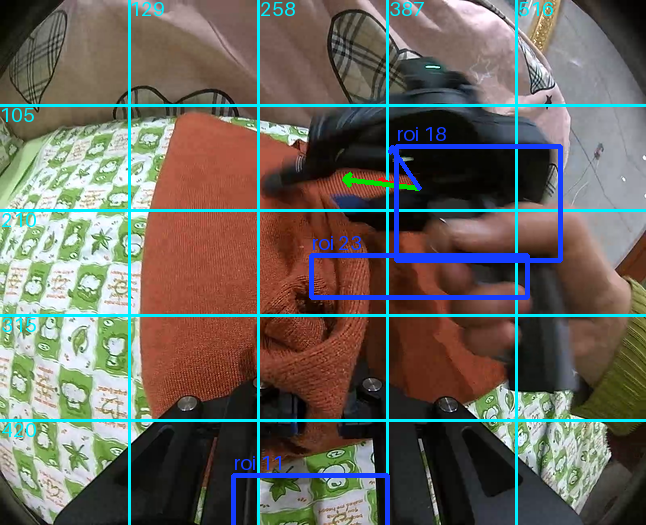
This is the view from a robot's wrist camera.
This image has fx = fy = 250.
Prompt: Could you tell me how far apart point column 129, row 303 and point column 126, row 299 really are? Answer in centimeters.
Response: 0.4 centimeters

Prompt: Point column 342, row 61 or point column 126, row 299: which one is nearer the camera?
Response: Point column 126, row 299

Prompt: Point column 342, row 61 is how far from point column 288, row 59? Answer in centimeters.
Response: 7.7 centimeters

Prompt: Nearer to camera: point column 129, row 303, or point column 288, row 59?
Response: Point column 129, row 303

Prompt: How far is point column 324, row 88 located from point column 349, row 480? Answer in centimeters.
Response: 43.7 centimeters

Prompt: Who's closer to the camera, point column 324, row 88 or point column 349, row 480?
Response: Point column 349, row 480

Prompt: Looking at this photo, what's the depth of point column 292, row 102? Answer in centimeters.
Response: 29.9 centimeters

